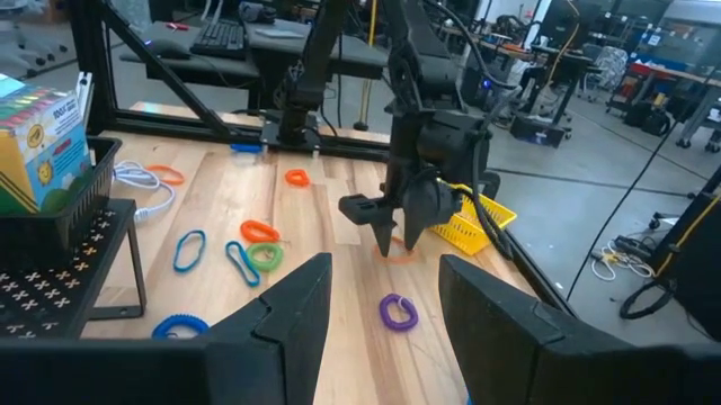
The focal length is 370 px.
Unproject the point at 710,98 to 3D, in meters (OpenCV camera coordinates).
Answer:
(4.543, -1.367, 4.663)

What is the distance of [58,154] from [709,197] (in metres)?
2.691

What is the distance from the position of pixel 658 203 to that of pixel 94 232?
13.932 ft

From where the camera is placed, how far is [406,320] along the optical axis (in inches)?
17.37

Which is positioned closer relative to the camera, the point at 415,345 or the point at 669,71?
the point at 415,345

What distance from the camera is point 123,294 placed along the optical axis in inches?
15.45

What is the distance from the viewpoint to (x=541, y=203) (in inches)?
111.18

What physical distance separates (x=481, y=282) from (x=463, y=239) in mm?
518

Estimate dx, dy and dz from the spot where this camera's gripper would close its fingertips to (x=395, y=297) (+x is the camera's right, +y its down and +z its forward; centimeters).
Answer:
(3.9, 10.0, 35.8)

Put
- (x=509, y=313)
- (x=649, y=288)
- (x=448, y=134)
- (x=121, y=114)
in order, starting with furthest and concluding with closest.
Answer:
(x=649, y=288) > (x=121, y=114) > (x=448, y=134) > (x=509, y=313)

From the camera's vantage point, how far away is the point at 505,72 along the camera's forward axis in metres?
4.693

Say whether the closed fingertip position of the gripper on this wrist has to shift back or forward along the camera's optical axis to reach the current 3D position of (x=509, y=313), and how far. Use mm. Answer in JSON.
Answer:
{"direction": "back", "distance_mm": 40}

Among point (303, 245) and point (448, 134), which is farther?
point (303, 245)

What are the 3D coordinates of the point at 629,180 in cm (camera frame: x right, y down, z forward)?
(276.5, -24.4, 367.7)

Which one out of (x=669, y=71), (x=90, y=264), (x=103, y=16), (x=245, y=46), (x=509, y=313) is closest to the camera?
(x=509, y=313)

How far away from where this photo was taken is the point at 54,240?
21.4 cm

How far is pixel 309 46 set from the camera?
0.646 meters

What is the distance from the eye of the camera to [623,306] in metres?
1.868

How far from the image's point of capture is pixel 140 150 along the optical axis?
662mm

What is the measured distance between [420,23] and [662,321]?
223.2 cm

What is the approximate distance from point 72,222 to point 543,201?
309.9 centimetres

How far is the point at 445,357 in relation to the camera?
40.7cm

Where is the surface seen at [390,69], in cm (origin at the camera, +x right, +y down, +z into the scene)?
(4.1, -16.7, 44.9)

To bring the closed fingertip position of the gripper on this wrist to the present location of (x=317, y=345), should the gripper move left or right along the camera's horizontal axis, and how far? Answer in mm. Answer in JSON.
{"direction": "left", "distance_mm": 20}

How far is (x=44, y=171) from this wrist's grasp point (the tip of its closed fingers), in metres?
0.221

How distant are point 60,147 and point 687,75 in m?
6.554

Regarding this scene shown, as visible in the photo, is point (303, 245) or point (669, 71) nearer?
point (303, 245)
